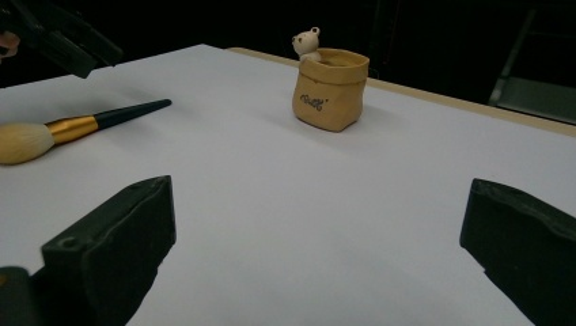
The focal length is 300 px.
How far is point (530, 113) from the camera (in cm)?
144.8
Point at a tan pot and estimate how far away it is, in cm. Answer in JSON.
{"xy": [330, 83], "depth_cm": 31.6}
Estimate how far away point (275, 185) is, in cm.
26.7
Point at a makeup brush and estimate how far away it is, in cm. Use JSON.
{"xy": [29, 139], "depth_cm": 28.9}
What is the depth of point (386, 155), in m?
0.305
